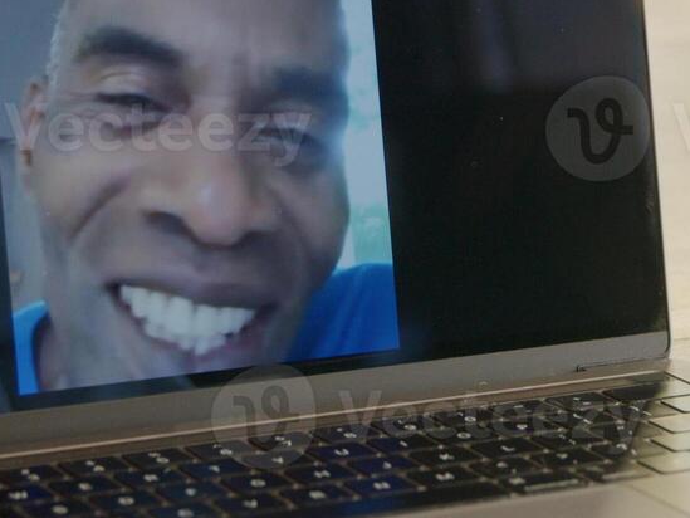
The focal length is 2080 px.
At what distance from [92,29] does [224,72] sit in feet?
0.18

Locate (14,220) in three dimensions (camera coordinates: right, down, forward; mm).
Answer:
(-128, -15, 824)

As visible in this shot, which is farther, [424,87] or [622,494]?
[424,87]

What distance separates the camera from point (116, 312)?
2.70ft

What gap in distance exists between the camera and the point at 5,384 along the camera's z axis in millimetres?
817

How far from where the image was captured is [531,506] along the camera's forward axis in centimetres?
71

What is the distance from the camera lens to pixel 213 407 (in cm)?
83

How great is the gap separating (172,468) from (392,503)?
90 millimetres

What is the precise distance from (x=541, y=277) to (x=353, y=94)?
0.11 metres

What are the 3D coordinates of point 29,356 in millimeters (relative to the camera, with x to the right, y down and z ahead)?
(-121, 37, 818)

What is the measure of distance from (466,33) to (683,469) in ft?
0.77

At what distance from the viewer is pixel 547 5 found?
2.97 ft

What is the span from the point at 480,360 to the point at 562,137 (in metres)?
0.11

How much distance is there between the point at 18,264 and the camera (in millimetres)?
825

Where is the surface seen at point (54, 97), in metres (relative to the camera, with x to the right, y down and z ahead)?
(-0.11, -0.06, 0.82)

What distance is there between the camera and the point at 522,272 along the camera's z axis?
0.88 m

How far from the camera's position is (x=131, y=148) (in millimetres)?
825

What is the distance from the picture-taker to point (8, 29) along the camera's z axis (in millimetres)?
825

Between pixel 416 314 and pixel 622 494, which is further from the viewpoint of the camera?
pixel 416 314

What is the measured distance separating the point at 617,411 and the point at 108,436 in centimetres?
20
